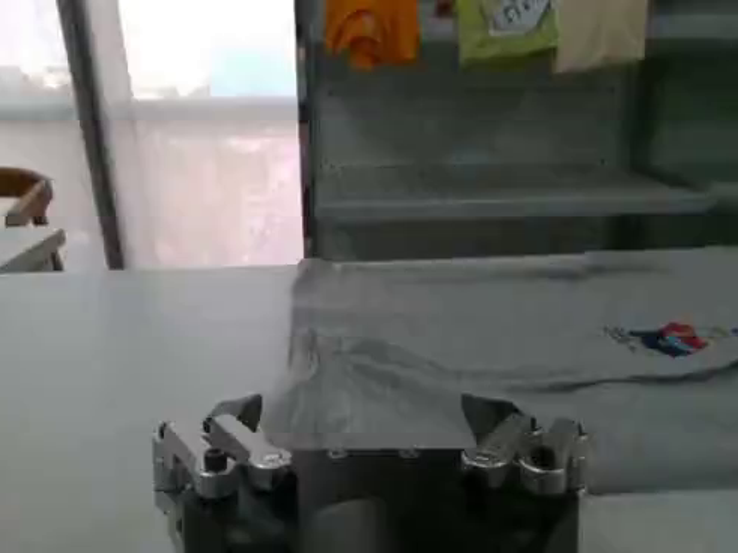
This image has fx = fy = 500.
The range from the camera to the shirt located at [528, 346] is 386 mm.
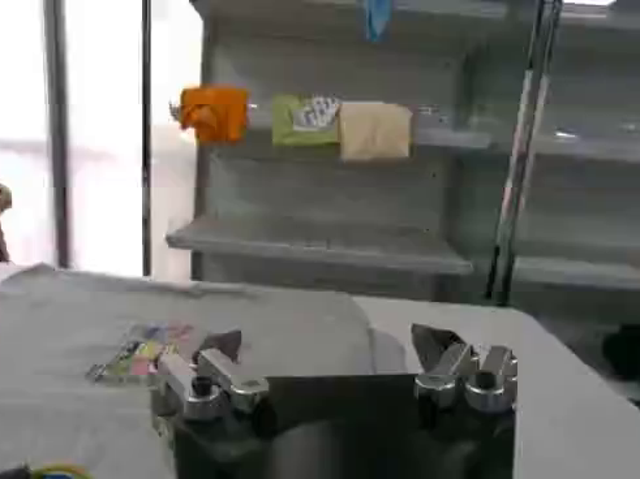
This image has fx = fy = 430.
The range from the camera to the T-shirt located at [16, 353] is 456 mm.
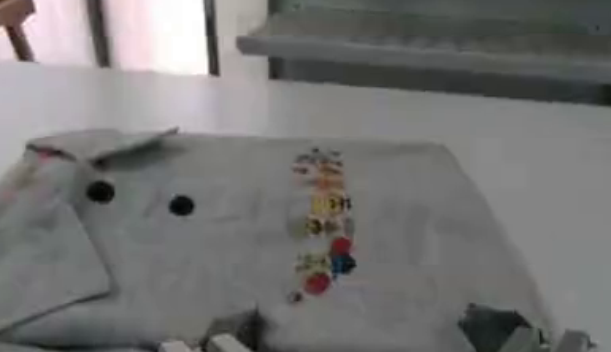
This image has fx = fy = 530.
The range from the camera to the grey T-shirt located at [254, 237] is 268 mm.
